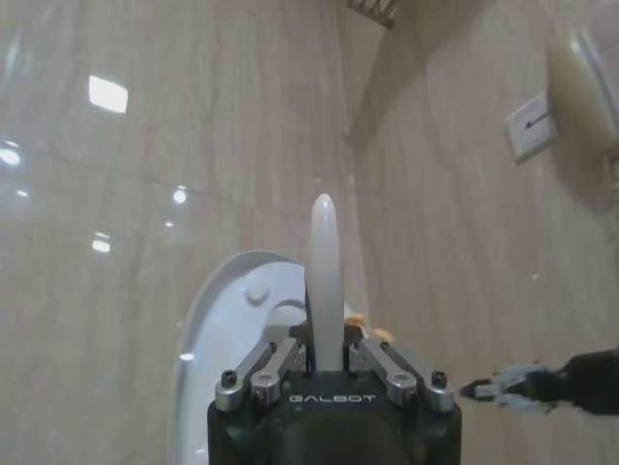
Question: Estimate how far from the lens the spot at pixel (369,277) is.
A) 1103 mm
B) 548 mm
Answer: A

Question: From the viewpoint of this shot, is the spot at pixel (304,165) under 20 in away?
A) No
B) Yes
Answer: A

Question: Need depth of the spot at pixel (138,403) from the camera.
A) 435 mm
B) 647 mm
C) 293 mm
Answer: B

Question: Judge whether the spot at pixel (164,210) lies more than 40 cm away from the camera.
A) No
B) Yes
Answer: B

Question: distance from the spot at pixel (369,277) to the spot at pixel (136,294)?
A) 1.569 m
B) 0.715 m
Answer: B

